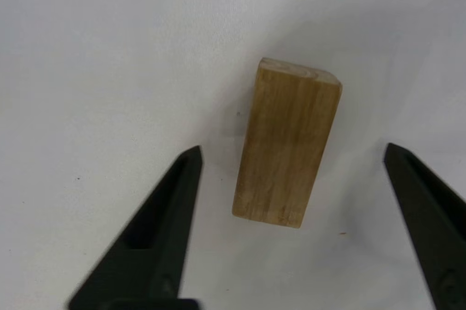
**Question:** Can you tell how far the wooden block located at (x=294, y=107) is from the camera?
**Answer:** 10 centimeters

